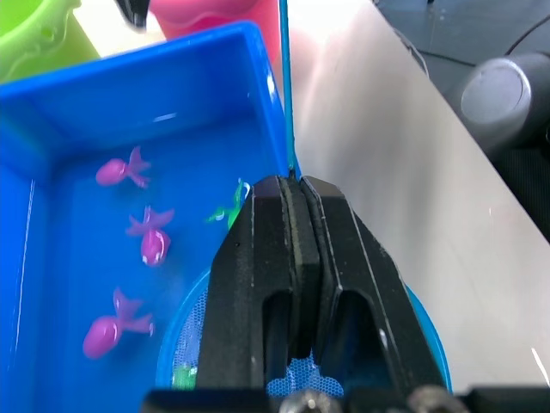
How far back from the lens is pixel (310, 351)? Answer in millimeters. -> The camera is 68 mm from pixel (310, 351).
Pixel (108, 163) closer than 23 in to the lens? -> yes
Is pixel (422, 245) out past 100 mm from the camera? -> yes
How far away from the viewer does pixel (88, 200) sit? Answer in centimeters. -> Roughly 26.3 cm from the viewpoint.
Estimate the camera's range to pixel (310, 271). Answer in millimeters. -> It's about 60 mm away.
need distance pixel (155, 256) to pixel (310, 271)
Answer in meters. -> Looks like 0.188 m.
